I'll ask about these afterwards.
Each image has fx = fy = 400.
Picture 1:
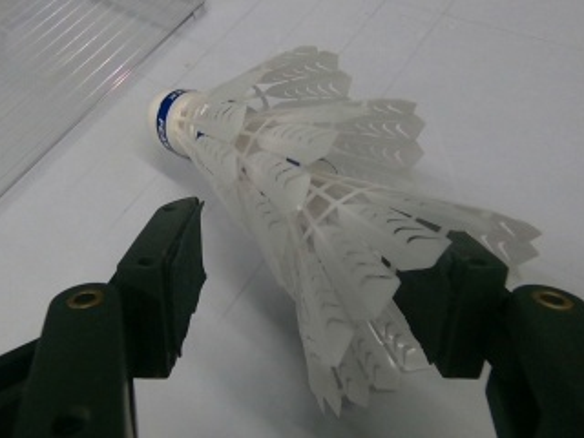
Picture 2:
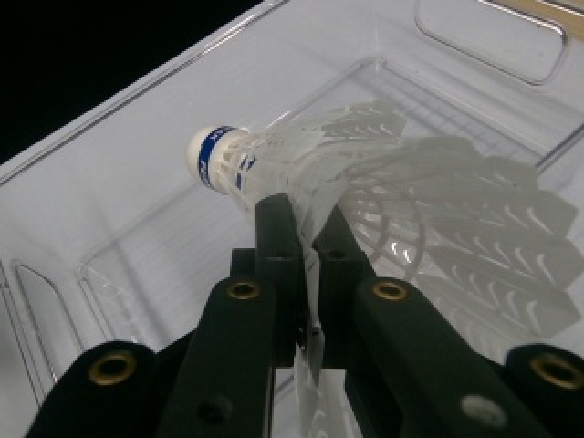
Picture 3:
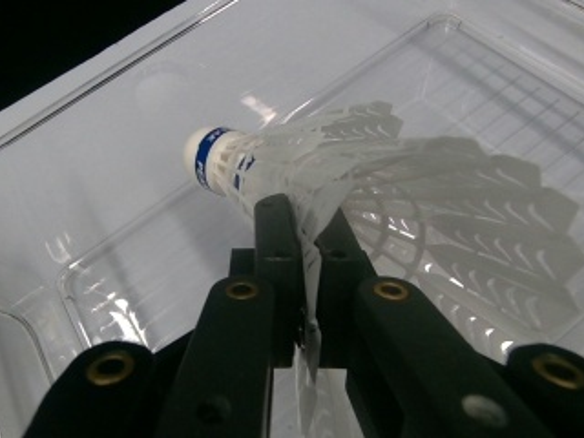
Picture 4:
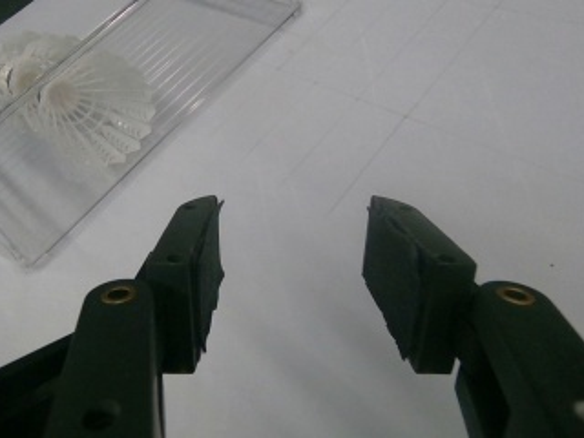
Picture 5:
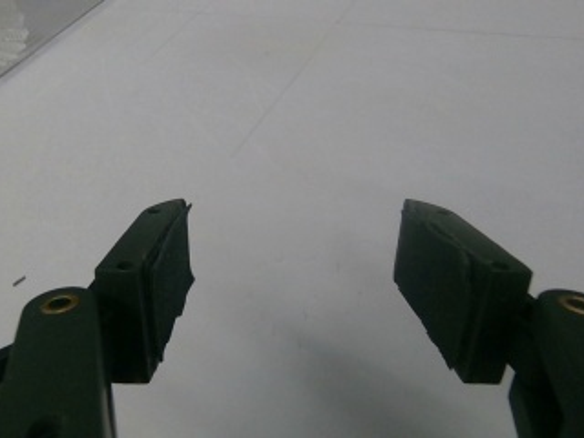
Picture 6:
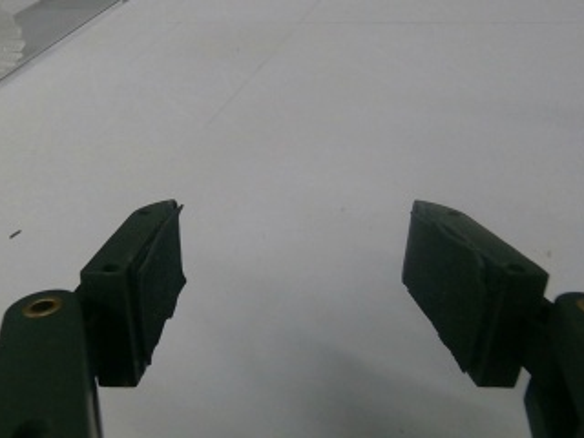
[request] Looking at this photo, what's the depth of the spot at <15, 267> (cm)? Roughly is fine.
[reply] 18
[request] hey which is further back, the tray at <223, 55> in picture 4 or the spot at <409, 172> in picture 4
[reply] tray at <223, 55> in picture 4
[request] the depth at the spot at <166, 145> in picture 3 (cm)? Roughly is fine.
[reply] 21
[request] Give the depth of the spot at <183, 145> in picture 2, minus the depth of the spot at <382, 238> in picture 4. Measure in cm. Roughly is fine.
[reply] 18
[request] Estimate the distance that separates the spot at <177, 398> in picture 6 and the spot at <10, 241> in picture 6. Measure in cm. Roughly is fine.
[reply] 13
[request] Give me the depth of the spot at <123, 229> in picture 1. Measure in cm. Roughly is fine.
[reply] 15
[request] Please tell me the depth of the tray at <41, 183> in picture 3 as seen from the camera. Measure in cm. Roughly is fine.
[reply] 21
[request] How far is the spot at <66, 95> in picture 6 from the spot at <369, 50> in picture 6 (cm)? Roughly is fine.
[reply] 22
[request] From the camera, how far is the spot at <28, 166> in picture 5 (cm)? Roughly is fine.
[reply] 22
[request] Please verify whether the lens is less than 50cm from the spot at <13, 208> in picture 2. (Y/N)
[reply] Y
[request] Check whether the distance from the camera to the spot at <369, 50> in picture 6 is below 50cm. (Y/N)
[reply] Y
